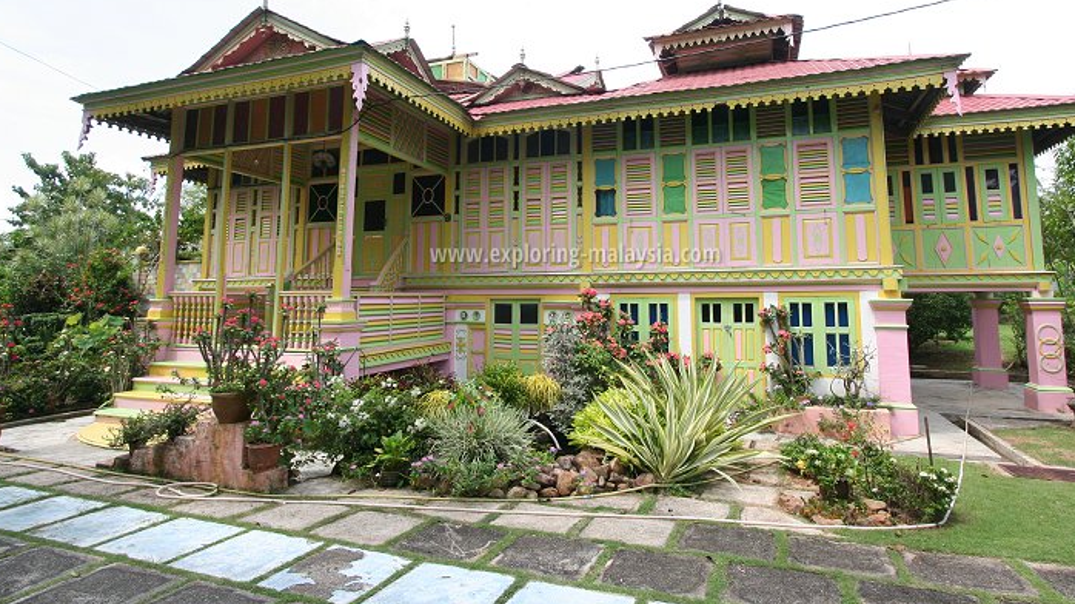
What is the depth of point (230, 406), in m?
4.996
